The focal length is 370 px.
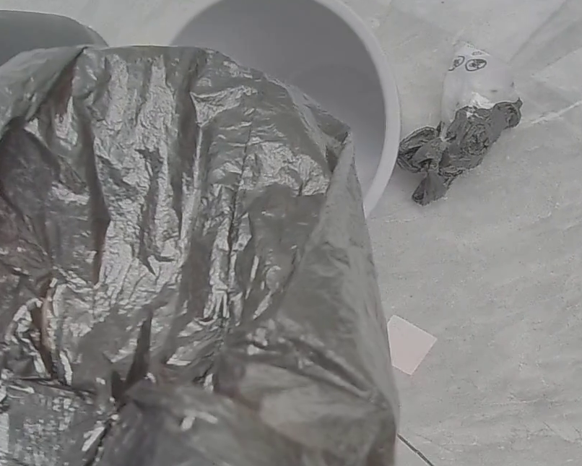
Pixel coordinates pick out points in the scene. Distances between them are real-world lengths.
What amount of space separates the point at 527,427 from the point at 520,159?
1.527ft

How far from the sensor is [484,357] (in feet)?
1.719

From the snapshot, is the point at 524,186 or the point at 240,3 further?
the point at 524,186

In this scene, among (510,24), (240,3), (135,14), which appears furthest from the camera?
(135,14)

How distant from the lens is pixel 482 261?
492mm

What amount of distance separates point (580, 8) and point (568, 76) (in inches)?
3.65

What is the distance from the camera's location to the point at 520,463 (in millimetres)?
538

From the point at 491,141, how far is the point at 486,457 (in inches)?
22.72

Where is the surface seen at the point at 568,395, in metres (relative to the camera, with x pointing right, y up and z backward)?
(0.465, -0.255, -0.477)

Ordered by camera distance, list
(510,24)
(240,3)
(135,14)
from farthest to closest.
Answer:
(135,14), (510,24), (240,3)

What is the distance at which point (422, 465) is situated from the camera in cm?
62.3

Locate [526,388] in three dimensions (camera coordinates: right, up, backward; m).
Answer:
(0.391, -0.246, -0.505)

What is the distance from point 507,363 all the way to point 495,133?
1.188ft

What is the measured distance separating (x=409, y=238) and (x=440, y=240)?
4.6 cm

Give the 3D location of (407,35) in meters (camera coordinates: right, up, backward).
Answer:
(0.142, 0.261, -0.456)

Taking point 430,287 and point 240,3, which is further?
point 430,287

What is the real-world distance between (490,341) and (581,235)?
0.213m

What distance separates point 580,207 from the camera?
16.58 inches

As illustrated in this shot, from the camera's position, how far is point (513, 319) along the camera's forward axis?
0.492 meters

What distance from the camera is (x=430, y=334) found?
551 mm

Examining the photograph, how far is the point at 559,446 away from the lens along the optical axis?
0.500 m

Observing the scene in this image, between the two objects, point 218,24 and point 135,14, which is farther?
point 135,14

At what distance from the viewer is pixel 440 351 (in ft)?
1.806
